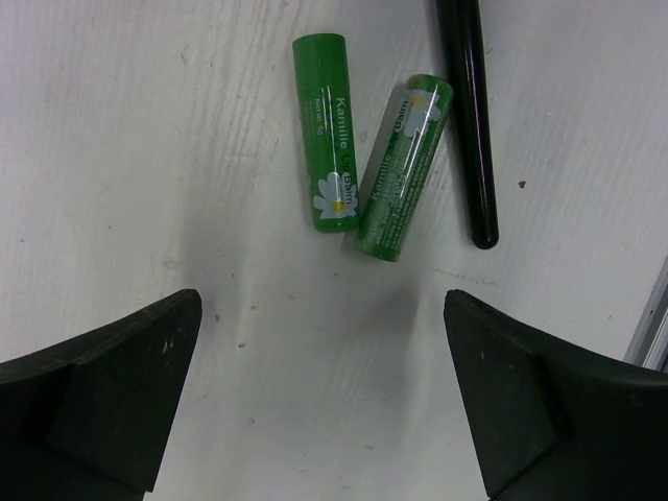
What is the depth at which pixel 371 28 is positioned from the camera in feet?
0.494

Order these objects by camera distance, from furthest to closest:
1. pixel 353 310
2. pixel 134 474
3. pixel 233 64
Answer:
pixel 353 310
pixel 233 64
pixel 134 474

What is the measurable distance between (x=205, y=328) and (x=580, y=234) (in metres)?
0.166

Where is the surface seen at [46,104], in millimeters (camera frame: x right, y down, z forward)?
(-105, -55, 146)

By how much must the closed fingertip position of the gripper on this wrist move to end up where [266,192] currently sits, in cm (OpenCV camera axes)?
(-2.2, -4.1, 1.0)

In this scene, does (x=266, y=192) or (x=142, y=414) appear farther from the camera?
(x=266, y=192)

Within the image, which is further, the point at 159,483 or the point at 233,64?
the point at 159,483

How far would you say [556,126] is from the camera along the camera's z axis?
165 mm

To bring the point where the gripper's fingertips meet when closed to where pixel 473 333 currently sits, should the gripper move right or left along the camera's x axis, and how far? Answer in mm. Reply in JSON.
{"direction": "right", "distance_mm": 46}

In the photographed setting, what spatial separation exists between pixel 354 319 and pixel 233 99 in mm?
100

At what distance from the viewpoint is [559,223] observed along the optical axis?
174 mm

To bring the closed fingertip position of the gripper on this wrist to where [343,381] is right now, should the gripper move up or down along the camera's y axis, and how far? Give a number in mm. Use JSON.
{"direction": "down", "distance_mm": 39}

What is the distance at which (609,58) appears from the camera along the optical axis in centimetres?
16.1

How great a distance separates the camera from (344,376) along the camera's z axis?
179 mm

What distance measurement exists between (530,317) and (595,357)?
0.103 m

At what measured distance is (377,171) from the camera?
161mm

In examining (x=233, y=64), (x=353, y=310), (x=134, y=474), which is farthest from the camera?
(x=353, y=310)

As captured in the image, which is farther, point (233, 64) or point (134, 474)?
point (233, 64)

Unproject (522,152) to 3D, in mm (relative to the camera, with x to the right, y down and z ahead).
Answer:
(76, -42, 166)

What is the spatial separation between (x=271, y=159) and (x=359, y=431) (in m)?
0.126

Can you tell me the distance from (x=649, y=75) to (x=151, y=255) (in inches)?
8.39

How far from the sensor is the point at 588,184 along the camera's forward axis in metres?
0.171

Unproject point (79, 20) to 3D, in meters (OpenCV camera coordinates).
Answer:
(-0.090, -0.083, 0.142)

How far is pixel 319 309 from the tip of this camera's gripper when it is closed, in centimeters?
2.3

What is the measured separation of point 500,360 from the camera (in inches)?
3.94

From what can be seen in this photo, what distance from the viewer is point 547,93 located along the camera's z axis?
16.2 cm

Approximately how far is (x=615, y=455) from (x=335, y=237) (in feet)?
0.392
